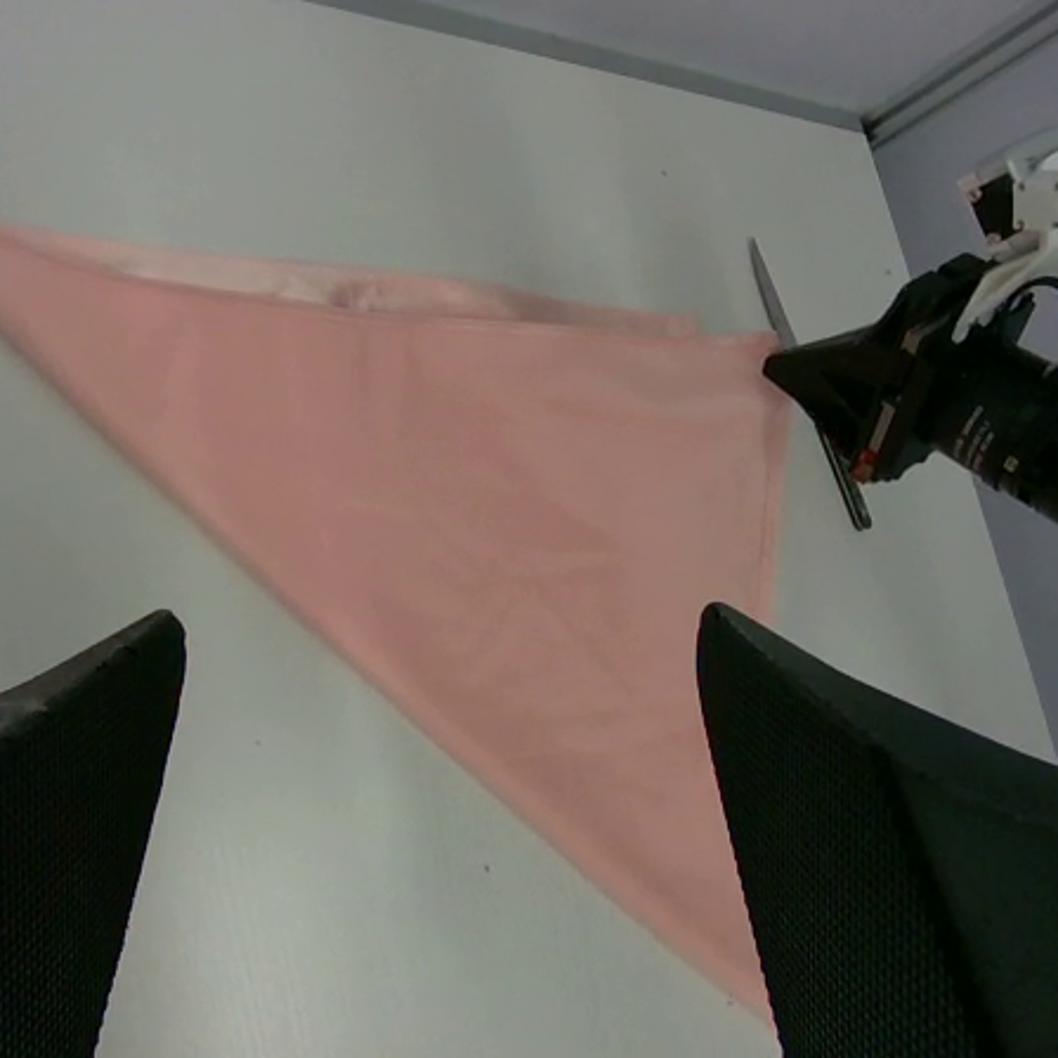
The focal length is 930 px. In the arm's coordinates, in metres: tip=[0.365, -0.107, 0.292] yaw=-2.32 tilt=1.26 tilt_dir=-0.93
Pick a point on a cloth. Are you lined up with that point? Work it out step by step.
Cloth: pixel (504, 490)
Going straight down, the gripper lands at: (95, 748)
Offset right in the picture ≈ 0.204 m
Offset up in the picture ≈ 0.150 m
Picture right, in the arm's axes = (cos(yaw), sin(yaw)) = (cos(-2.32), sin(-2.32)) = (-0.681, -0.732)
Picture up, in the arm's axes = (-sin(yaw), cos(yaw)) = (0.732, -0.681)
Move = offset right · picture right + offset up · picture up = 0.204 · (-0.681, -0.732) + 0.150 · (0.732, -0.681) = (-0.029, -0.251) m
Target = tip + move = (0.365, -0.107) + (-0.029, -0.251) = (0.336, -0.358) m
Distance to move = √((-0.029)² + (-0.251)²) = 0.253 m
Lined up (within 0.02 m)? 0.253 ≥ 0.02, so no
